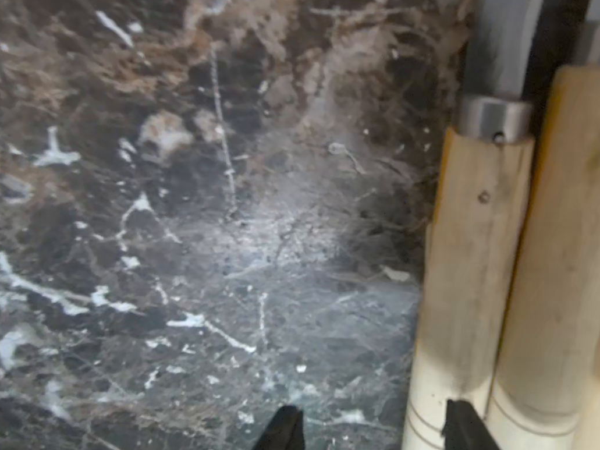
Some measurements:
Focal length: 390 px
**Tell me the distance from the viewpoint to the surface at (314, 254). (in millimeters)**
123 millimeters

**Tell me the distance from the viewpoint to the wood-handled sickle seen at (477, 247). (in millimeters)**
85 millimeters

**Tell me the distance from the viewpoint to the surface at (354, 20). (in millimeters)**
93 millimeters

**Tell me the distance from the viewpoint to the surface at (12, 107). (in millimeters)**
127 millimeters

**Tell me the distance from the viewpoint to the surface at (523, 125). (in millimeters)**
77 millimeters

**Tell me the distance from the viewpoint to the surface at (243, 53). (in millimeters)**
104 millimeters

